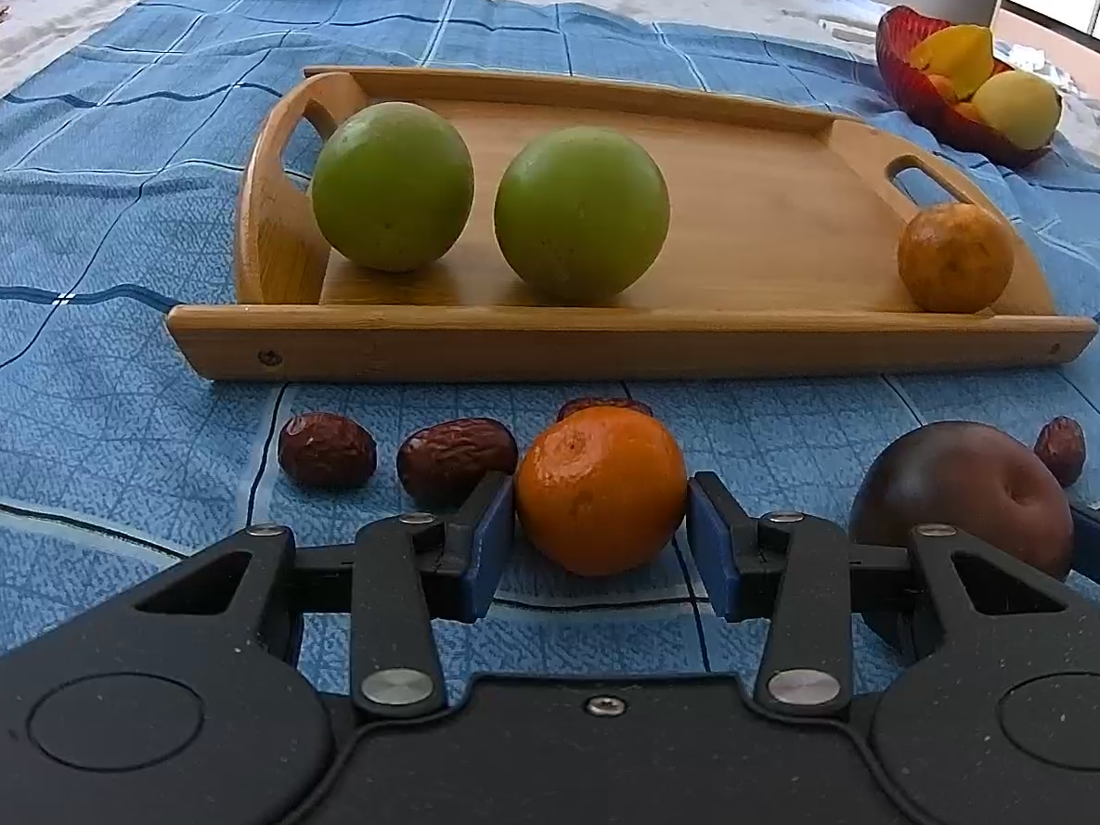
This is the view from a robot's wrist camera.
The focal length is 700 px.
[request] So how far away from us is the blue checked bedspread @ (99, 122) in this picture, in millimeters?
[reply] 323 mm
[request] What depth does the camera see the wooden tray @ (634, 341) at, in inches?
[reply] 8 in
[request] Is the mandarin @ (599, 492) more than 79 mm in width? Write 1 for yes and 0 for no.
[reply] 0
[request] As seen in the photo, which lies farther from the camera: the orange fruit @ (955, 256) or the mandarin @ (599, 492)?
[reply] the orange fruit
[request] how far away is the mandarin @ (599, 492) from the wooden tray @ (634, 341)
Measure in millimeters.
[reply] 84 mm
